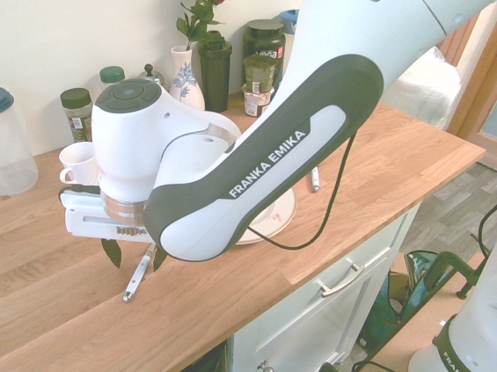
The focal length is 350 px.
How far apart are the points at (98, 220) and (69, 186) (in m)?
0.063
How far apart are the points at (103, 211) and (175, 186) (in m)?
0.196
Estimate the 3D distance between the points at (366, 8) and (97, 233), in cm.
43.9
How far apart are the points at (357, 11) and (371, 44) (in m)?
0.025
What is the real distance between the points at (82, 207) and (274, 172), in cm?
30.1
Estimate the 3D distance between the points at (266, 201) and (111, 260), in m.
0.368
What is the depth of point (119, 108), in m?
0.344
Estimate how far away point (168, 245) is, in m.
0.324
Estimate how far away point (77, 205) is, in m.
0.467
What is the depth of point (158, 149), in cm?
38.3
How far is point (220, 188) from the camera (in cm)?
29.1
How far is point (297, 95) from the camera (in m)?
0.253
